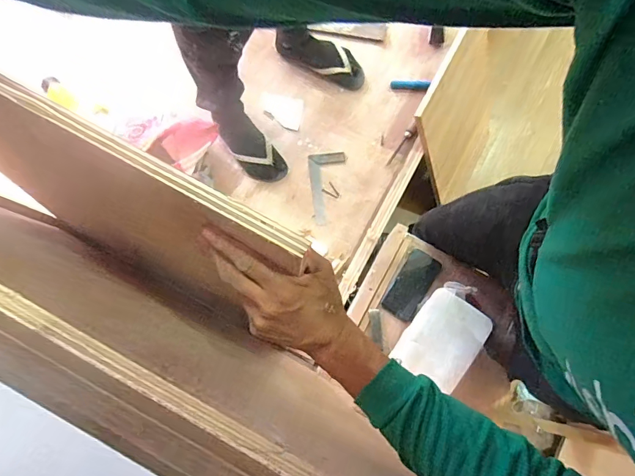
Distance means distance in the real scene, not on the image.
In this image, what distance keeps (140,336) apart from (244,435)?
163mm

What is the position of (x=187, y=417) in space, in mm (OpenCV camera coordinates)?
(-103, 143, 313)

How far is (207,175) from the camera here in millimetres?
1098

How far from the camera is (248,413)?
34.3 centimetres

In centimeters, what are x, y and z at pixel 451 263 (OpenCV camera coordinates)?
(30.7, 5.7, 88.7)

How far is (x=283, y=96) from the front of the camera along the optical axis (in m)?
1.156

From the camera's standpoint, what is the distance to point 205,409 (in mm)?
316

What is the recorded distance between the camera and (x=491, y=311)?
85.2cm

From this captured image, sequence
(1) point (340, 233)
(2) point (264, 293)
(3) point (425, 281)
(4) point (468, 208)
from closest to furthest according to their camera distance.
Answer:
(2) point (264, 293)
(4) point (468, 208)
(3) point (425, 281)
(1) point (340, 233)

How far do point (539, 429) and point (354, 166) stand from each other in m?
1.024

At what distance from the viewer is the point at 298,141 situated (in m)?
1.134

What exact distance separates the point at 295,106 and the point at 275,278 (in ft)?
2.925

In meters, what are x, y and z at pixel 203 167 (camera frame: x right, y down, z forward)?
(-0.313, -0.194, 1.101)

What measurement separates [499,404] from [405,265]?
0.766m

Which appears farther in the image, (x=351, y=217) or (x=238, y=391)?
(x=351, y=217)

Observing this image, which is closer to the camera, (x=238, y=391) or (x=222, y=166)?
(x=238, y=391)

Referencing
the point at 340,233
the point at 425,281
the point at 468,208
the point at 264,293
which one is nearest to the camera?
the point at 264,293

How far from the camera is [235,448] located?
308 mm

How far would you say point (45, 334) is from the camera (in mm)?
328

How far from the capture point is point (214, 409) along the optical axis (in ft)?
1.044

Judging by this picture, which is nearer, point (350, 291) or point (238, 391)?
point (238, 391)

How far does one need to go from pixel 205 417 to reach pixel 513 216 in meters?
0.580

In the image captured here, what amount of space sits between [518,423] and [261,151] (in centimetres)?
117.7
